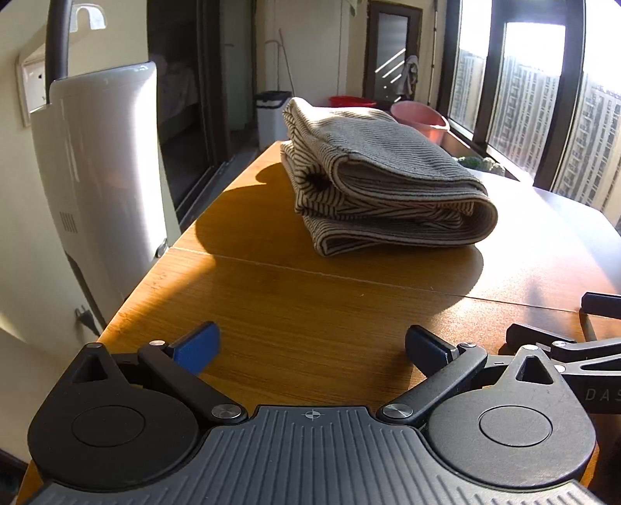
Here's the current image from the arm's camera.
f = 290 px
Estimate how far from the lens the point at (338, 176) is. Answer: 0.159 metres
Do you think the point at (100, 202) or the point at (264, 104) is closer to the camera? Answer: the point at (100, 202)
Checking: how far is the point at (272, 286) from my camera right now? Answer: 0.178 metres
hey which is further back, the point at (300, 42) or the point at (130, 350) Answer: the point at (300, 42)
Depth estimate for the point at (324, 16), please. Answer: 1.595 metres
In three-dimensional space, how far apart are the point at (100, 202) and the point at (130, 350)? Answer: 0.139 metres
